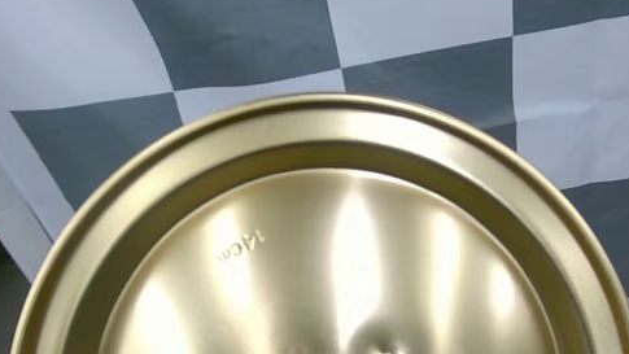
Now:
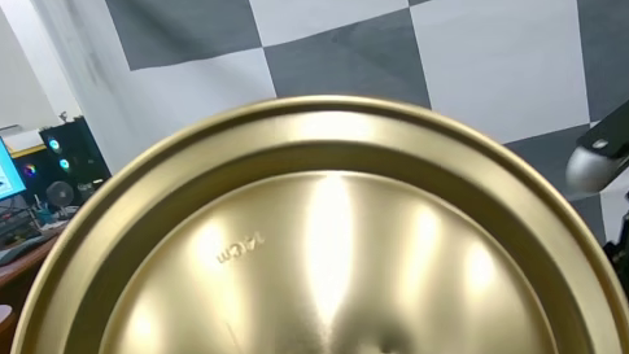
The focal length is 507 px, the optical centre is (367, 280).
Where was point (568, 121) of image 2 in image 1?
[489, 31]
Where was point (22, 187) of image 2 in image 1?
out of view
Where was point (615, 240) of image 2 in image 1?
hidden
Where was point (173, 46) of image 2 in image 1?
out of view
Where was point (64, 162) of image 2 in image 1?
out of view
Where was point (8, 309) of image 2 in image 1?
out of view
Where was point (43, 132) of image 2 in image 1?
out of view
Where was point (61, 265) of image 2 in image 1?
moved
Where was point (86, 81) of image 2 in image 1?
out of view
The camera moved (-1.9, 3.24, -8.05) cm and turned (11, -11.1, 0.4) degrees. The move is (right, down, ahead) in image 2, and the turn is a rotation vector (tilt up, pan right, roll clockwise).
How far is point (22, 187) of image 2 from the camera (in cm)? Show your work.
Same point in image 1: out of view, so can't triangulate
Depth ≈ 340.1 cm
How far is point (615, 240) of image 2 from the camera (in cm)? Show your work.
Same point in image 1: hidden, so can't triangulate
Depth ≈ 56.0 cm
